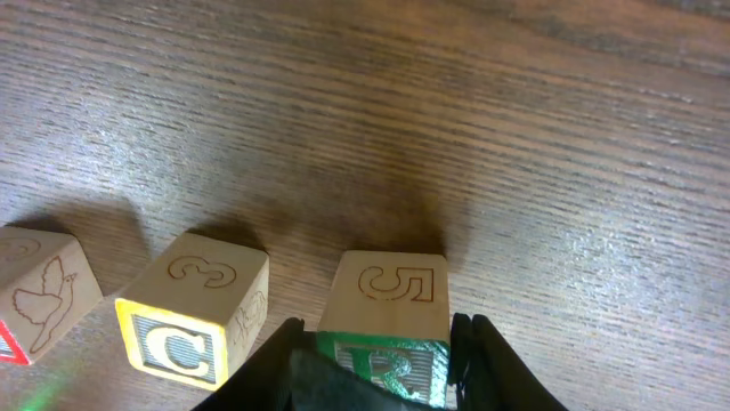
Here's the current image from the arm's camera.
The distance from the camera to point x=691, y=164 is 8 centimeters.
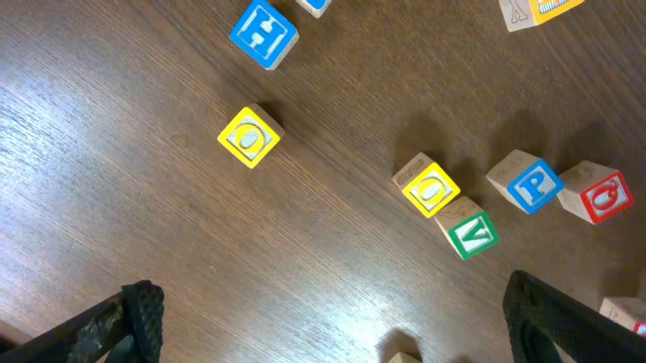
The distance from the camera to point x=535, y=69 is 23 centimeters.
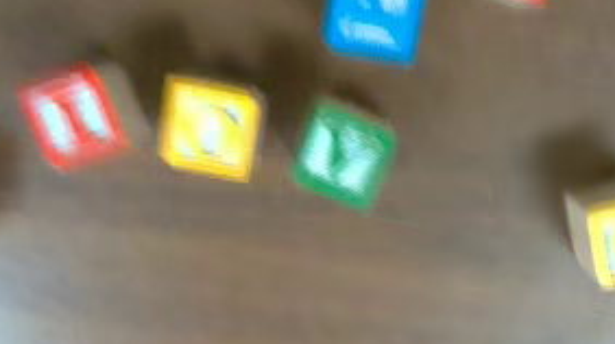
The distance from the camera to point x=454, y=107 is 28 centimeters.
